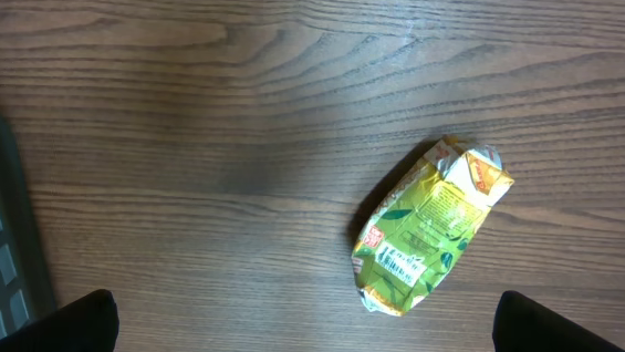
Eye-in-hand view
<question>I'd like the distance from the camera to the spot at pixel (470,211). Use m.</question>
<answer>0.239 metres</answer>
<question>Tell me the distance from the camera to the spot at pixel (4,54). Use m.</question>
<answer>0.246 metres</answer>
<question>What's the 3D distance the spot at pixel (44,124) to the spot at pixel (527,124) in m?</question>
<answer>0.362 metres</answer>
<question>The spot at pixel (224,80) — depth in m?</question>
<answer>0.256 metres</answer>
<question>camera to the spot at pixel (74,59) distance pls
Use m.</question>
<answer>0.249 metres</answer>
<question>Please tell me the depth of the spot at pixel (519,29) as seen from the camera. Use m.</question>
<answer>0.253 metres</answer>
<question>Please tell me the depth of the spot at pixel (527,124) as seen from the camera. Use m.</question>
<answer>0.274 metres</answer>
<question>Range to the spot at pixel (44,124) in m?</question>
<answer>0.262 metres</answer>
